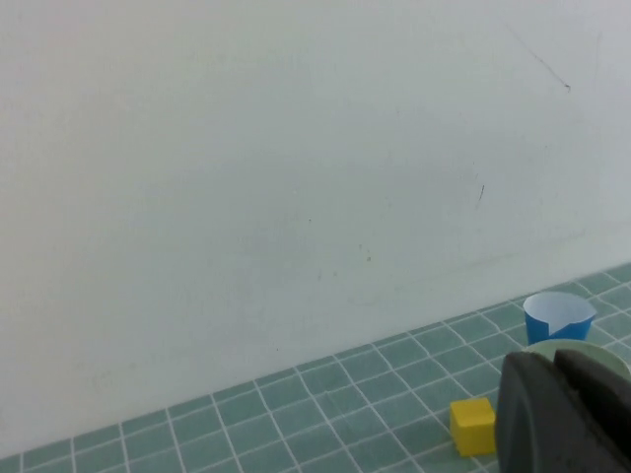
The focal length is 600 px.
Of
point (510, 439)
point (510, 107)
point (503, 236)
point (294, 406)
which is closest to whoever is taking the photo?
point (510, 439)

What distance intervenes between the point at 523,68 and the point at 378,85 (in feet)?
0.59

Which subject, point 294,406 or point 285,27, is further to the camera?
point 294,406

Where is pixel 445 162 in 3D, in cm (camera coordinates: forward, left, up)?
(68.2, -14.5, 9.3)

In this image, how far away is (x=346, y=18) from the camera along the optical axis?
22.83 inches

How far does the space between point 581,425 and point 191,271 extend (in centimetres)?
55.5

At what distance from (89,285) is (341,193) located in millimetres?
271

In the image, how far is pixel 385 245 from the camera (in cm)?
69.4

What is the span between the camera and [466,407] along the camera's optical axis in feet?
1.82

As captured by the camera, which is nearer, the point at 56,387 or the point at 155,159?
the point at 155,159

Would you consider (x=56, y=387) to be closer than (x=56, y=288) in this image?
No

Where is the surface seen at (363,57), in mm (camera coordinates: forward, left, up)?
(600, -46, 186)

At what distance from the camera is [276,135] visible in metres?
0.59

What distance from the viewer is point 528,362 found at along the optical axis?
10.7cm

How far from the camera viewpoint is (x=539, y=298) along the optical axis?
546 mm

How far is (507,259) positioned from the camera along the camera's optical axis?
2.535 ft

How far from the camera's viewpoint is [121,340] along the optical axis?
24.17 inches

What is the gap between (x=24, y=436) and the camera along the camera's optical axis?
61.3 cm

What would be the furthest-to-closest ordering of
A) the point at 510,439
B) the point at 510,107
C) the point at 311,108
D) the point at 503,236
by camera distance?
the point at 503,236 > the point at 510,107 > the point at 311,108 > the point at 510,439

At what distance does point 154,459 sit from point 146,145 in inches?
12.02

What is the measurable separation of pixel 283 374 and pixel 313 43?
36.4cm

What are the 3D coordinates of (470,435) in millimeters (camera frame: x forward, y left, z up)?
(539, -137, -171)
